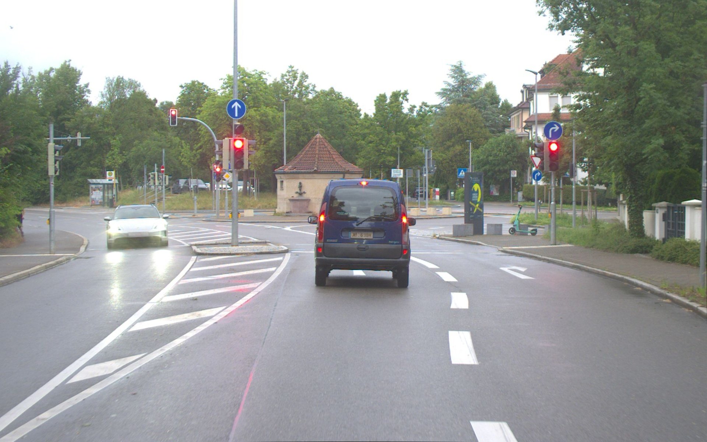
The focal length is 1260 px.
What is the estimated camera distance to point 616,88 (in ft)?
115

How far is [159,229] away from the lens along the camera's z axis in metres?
40.7

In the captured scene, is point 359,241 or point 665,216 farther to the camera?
point 665,216

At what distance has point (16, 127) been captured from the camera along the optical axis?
43.8 meters

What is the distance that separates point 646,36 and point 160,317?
742 inches

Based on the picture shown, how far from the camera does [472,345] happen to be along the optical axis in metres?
13.3

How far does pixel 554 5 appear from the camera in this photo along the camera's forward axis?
3238cm

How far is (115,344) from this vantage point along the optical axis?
13.3m

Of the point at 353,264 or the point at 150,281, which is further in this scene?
the point at 150,281

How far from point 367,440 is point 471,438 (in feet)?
2.18

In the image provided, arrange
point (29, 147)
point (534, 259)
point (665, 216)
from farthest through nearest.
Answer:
point (29, 147), point (665, 216), point (534, 259)

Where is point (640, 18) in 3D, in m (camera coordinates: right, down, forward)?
(8.67, -5.89, 37.75)

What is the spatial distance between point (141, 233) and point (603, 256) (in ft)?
52.3

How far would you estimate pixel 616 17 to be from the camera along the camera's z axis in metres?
32.7

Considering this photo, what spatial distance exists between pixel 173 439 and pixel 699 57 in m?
31.6

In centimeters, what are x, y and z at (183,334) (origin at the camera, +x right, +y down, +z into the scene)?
(-188, 132, 1416)

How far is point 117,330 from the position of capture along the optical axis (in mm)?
14932

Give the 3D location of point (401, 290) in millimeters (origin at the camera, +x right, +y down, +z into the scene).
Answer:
(827, 1195, 20576)

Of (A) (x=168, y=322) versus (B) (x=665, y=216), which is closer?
(A) (x=168, y=322)

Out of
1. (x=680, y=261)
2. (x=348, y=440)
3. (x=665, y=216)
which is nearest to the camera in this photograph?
(x=348, y=440)

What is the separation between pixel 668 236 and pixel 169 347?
72.3 ft

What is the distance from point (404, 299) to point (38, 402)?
32.2 ft

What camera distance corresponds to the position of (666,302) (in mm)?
18831
